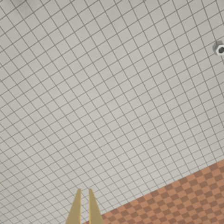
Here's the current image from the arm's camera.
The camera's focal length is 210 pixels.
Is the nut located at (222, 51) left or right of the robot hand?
Right.
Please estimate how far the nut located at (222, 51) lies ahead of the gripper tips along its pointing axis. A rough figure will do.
17cm.
